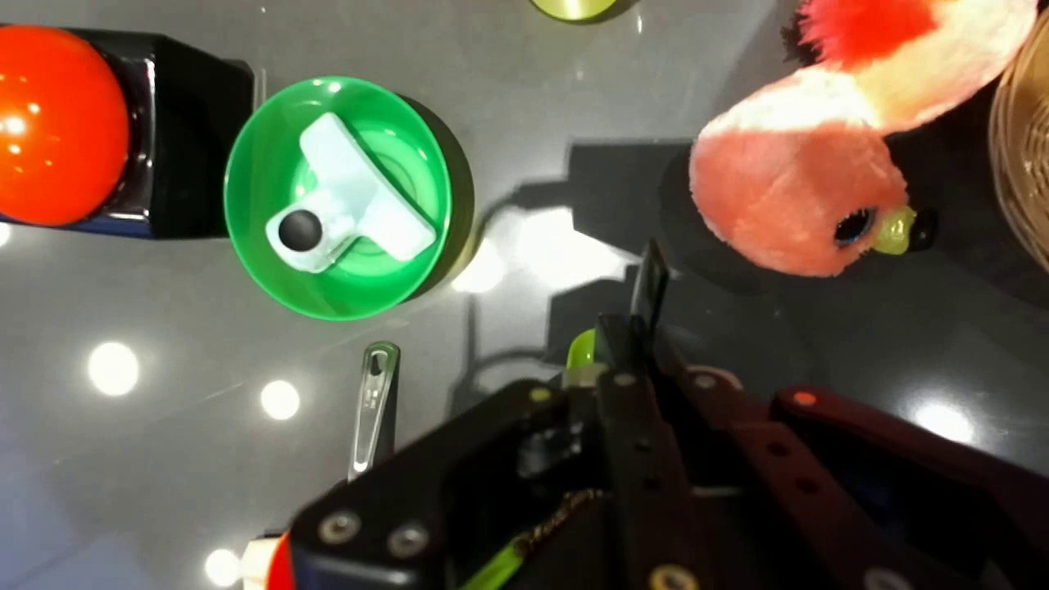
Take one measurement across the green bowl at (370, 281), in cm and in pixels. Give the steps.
True size ≈ 12.2 cm
Edges: (338, 77), (338, 320)
Apparent size = 320 - 77 = 243 px
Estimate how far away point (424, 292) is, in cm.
35.1
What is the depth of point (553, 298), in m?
0.339
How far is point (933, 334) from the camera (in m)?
0.310
